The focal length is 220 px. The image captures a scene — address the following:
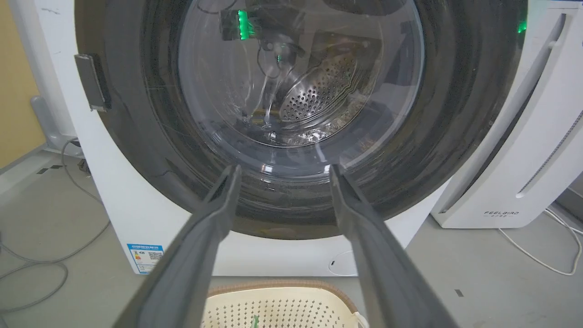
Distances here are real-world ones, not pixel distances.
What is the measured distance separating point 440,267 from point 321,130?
1.985 ft

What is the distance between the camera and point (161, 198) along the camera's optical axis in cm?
37.4

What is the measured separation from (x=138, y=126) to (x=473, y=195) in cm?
87.2

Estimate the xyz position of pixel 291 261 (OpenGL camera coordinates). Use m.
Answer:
(0.007, -0.232, -0.496)

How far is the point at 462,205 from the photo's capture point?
27.24 inches

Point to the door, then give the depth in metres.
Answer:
[456, 114], 0.278 metres

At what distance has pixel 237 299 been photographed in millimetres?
395

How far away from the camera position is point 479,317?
0.53 m

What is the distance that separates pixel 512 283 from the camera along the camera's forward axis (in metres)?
0.61

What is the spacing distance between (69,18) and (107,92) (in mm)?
90

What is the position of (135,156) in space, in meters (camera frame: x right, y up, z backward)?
(-0.204, 0.003, -0.292)

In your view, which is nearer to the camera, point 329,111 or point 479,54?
point 479,54

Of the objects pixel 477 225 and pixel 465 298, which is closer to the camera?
pixel 465 298

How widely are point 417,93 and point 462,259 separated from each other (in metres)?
0.67

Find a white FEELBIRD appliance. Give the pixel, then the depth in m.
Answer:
(524, 159), 0.580 m

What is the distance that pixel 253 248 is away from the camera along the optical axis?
1.508 feet

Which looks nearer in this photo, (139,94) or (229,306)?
(139,94)

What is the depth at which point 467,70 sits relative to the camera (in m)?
0.25

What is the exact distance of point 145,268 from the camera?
0.48m
